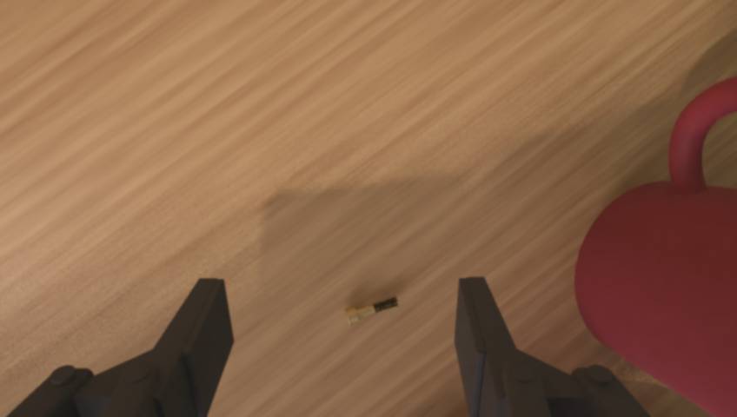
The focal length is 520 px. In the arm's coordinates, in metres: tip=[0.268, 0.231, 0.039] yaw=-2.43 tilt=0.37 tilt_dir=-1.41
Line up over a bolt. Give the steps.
Bolt: at (369, 310)
Spot straight below the gripper: (327, 273)
Error right in the image ≈ 0.013 m
Error up in the image ≈ -0.013 m
Image right, in the arm's axes = (cos(yaw), sin(yaw)) = (cos(-2.43), sin(-2.43)) = (-0.757, -0.653)
Image up, in the arm's axes = (-sin(yaw), cos(yaw)) = (0.653, -0.757)
Move = error right × image right + error up × image up = 0.013 × (-0.757, -0.653) + (-0.013) × (0.653, -0.757) = (-0.018, 0.001) m
New position = tip + move = (0.268, 0.231) + (-0.018, 0.001) = (0.250, 0.232) m
Distance to move = √((-0.018)² + 0.001²) = 0.018 m
Lined up to begin with (within 0.02 m)? 0.018 < 0.02, so yes
